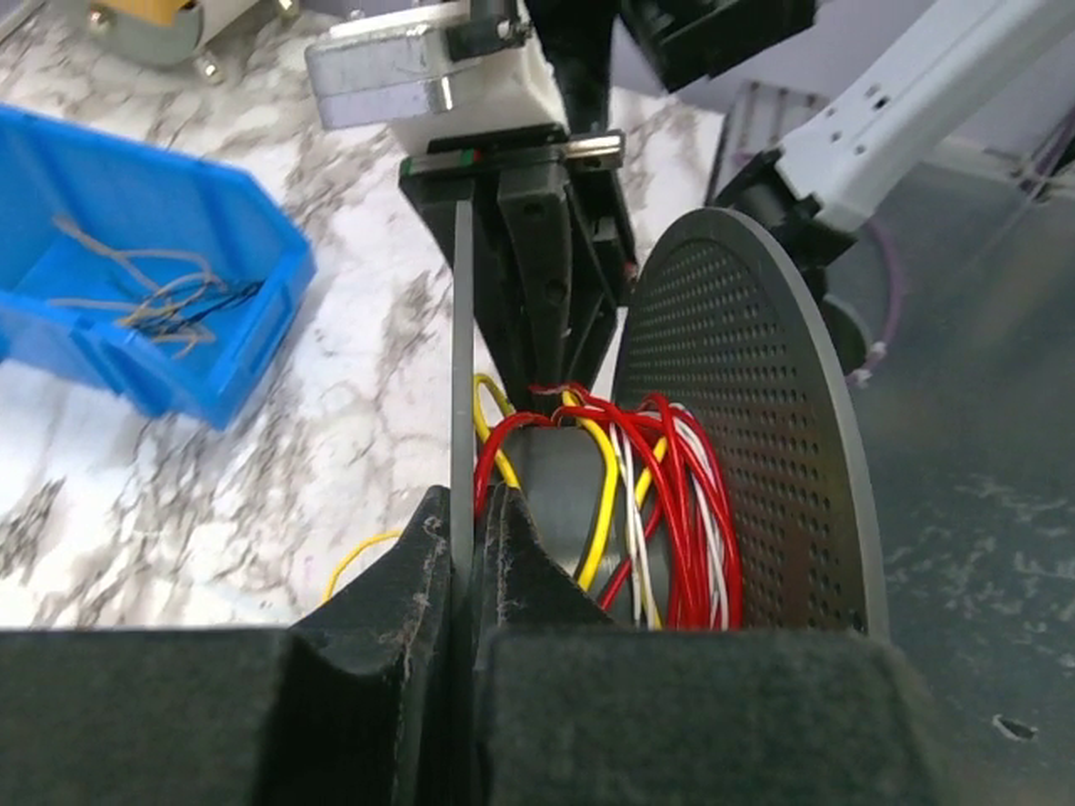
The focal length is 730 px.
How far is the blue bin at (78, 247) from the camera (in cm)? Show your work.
Real size ~ 16.9 cm
Edges: (39, 367), (115, 137)
Size in pixels = sqrt((115 - 39)**2 + (367 - 137)**2) = 242 px
Depth = focal length * real size / size in pixels = 730 * 16.9 / 242 = 51.0 cm
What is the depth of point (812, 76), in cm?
73.4
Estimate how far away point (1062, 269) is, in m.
0.654
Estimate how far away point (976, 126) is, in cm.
70.4
